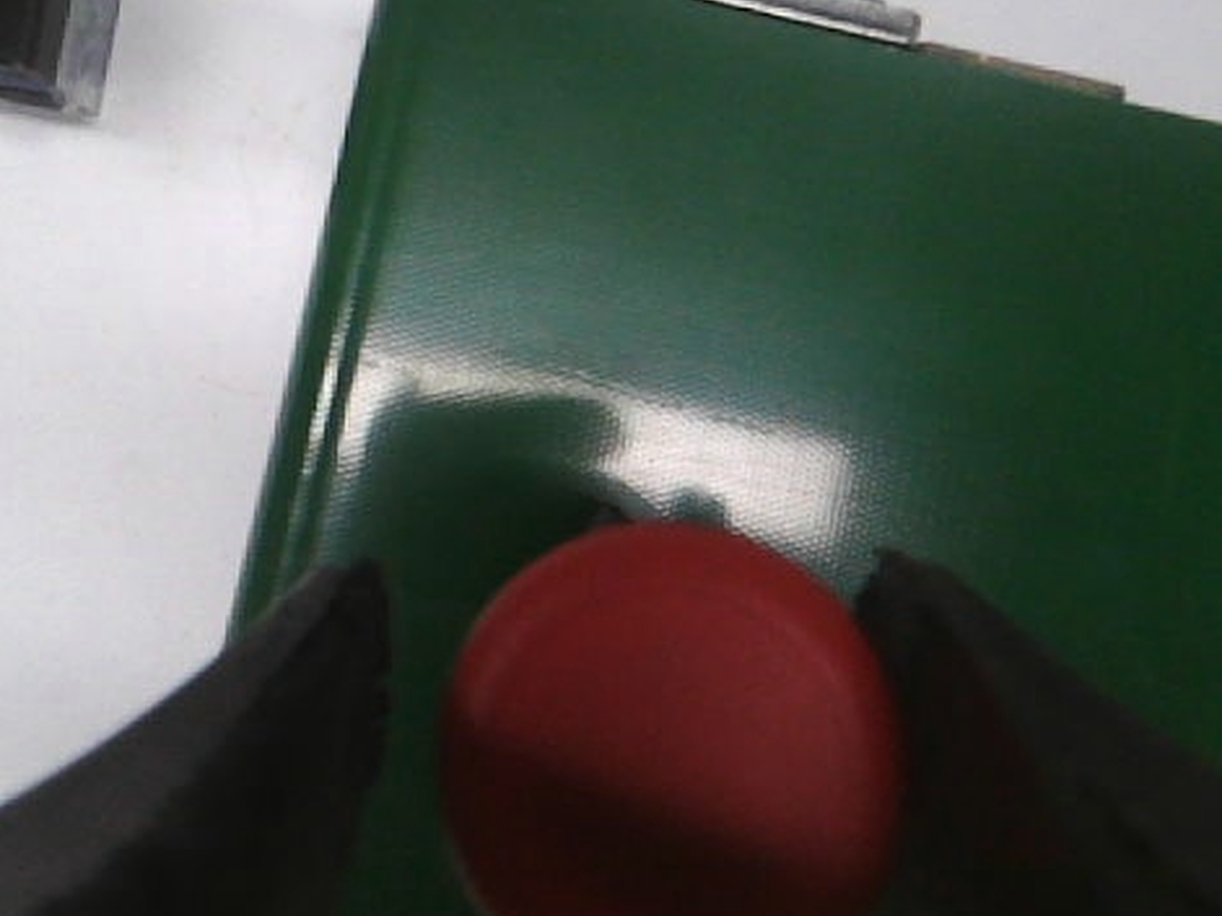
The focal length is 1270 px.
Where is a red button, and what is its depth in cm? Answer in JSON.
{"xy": [675, 761], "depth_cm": 10.8}
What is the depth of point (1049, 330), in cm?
18.7
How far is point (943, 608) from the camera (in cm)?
11.2
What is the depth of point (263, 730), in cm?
9.5
